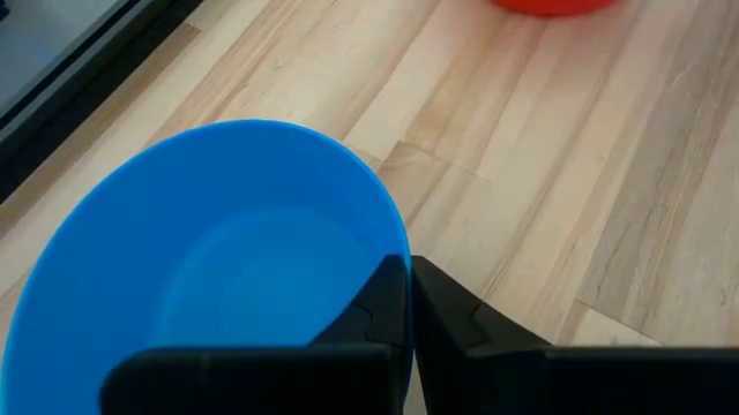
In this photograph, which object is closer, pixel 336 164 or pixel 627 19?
pixel 336 164

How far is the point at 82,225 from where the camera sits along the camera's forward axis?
125 millimetres

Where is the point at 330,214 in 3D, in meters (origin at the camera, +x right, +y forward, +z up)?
(-0.017, 0.150, -0.002)

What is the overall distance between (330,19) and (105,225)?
0.497 ft

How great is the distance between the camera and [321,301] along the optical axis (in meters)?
0.144

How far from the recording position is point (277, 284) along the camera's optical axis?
0.148 meters

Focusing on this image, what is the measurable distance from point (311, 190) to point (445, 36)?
0.113 m

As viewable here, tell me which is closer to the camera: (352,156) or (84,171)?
(352,156)

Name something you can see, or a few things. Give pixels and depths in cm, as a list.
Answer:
- light blue bowl (221, 265): 15.2 cm

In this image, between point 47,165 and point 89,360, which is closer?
point 89,360

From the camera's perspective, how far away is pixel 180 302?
0.486ft

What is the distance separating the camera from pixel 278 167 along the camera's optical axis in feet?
0.464

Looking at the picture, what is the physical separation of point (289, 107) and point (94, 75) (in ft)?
0.356

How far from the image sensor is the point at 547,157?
16.1 centimetres

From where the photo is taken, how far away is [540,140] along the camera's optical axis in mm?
164

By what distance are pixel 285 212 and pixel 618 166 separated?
0.460 ft

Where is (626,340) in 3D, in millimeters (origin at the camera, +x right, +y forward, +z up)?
(90, 131, -46)

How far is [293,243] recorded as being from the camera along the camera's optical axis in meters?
0.151
